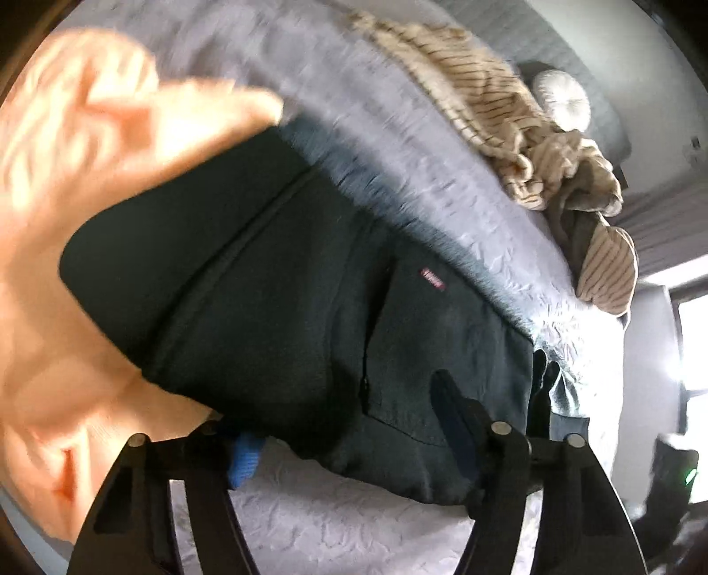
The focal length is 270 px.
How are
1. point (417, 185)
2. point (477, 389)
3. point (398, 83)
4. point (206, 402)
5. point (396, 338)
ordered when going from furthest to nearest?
point (398, 83) → point (417, 185) → point (477, 389) → point (396, 338) → point (206, 402)

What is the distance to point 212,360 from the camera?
0.301 feet

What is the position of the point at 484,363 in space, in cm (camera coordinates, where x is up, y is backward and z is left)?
(-5.1, -20.2, -10.5)

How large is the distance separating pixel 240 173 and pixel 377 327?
114 millimetres

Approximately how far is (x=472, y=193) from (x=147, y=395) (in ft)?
1.101

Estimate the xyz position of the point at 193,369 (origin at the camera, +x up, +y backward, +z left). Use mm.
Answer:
(-25, -86, 60)

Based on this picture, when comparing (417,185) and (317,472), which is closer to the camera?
(317,472)

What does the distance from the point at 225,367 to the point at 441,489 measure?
146mm

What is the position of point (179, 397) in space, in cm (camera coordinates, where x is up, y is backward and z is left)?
(-4.6, -10.4, 8.4)

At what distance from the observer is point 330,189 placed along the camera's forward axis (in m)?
0.154

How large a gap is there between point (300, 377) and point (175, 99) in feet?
0.624

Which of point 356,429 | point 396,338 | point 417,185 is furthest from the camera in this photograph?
point 417,185

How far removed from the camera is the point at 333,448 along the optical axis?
0.378 ft

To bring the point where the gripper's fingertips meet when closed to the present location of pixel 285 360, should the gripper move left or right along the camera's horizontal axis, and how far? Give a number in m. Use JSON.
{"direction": "left", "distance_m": 0.030}

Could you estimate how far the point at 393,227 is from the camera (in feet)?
0.574

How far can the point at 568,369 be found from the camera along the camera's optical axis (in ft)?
1.073

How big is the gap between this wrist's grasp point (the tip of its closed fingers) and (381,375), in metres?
0.020

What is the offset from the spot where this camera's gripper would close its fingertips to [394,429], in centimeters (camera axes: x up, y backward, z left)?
(-3.5, -0.5, -2.1)

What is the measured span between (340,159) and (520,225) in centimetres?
29.7

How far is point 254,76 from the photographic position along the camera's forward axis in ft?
0.561

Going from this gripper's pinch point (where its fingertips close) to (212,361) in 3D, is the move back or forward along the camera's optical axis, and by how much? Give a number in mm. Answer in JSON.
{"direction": "back", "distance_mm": 39}

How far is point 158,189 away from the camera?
0.330 feet

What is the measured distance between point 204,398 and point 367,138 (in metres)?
0.230

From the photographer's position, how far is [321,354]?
12.7cm

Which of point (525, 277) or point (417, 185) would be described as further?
point (525, 277)

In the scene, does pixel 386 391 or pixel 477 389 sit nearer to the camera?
pixel 386 391

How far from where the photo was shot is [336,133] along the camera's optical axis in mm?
196
